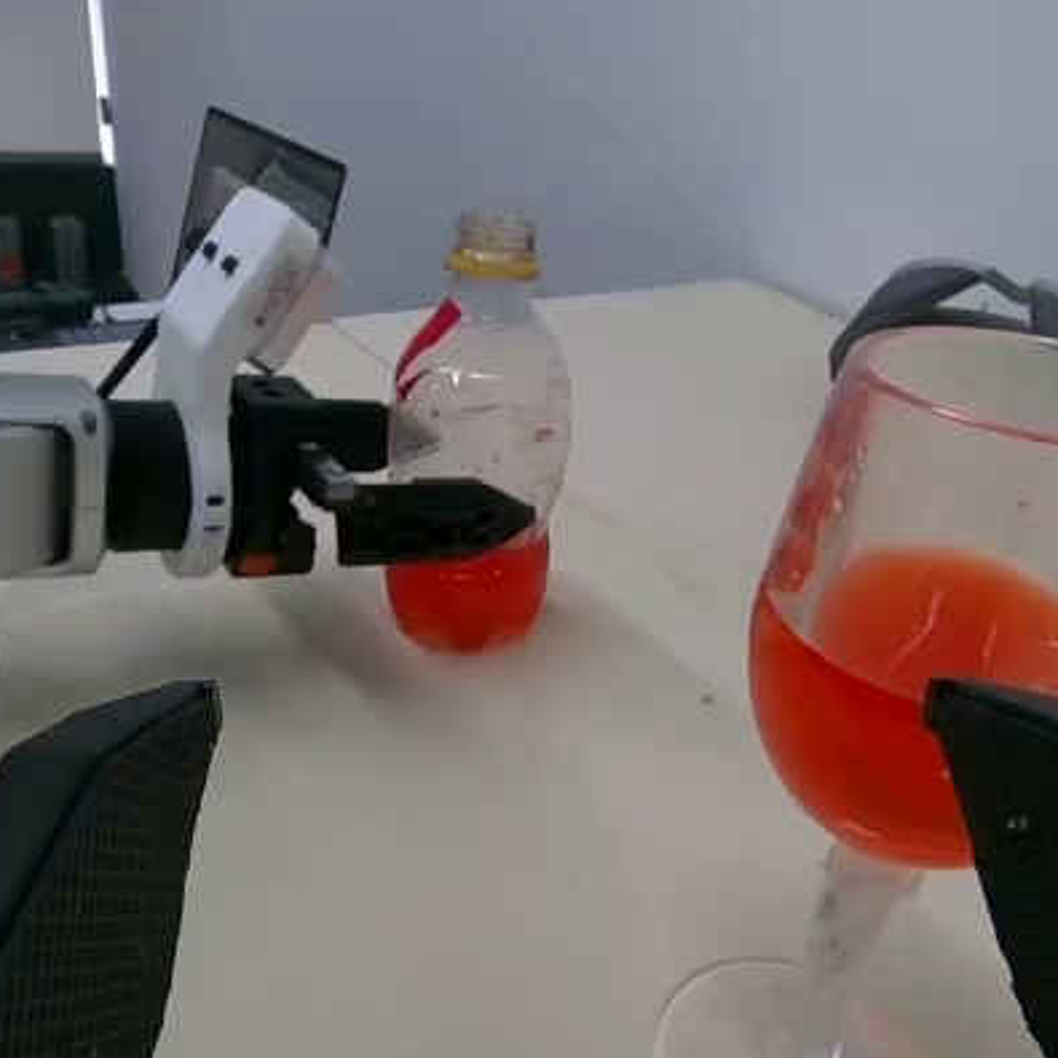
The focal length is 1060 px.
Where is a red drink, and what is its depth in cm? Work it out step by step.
Pixel: (462, 606)
Endpoints: (396, 618), (545, 584)
Apparent span = √((545 − 396)² + (618 − 584)²) = 153 px
Real span ≈ 6.0 cm
Distance = focal length × real span ÷ apparent span = 1060 × 6.0 ÷ 153 = 41.6 cm
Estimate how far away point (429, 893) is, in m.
0.317
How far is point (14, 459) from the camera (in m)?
0.309
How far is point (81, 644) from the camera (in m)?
0.404
